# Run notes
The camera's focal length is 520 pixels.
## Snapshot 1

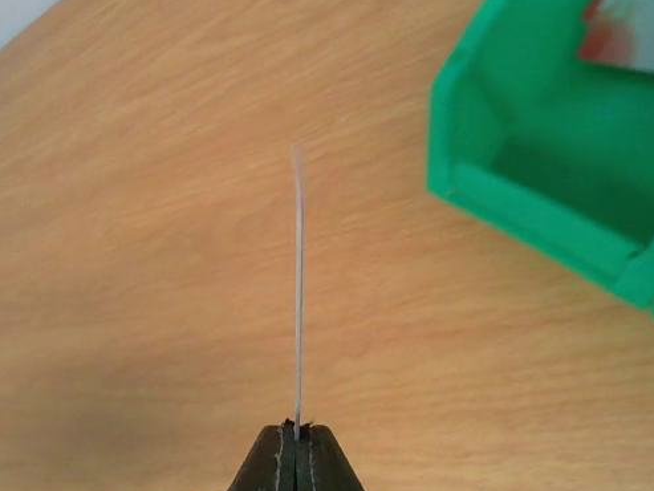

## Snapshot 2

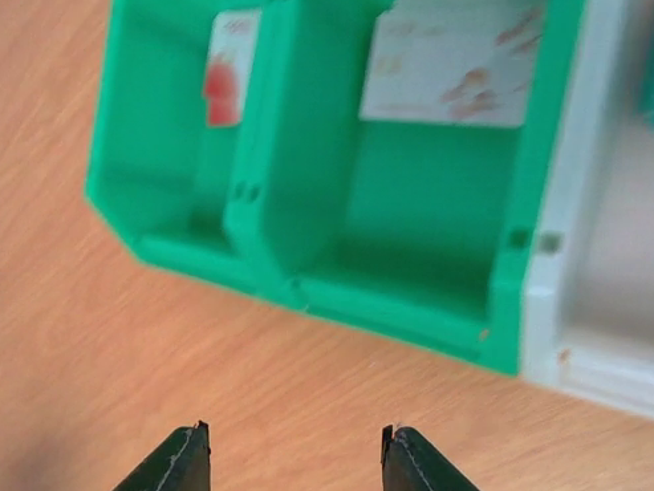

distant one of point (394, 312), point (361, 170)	point (361, 170)
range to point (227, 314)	0.338 m
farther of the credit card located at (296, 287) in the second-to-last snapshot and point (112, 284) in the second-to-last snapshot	point (112, 284) in the second-to-last snapshot
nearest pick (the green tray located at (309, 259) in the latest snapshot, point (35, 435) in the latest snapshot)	the green tray located at (309, 259) in the latest snapshot
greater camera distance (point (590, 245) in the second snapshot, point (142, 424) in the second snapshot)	point (142, 424) in the second snapshot
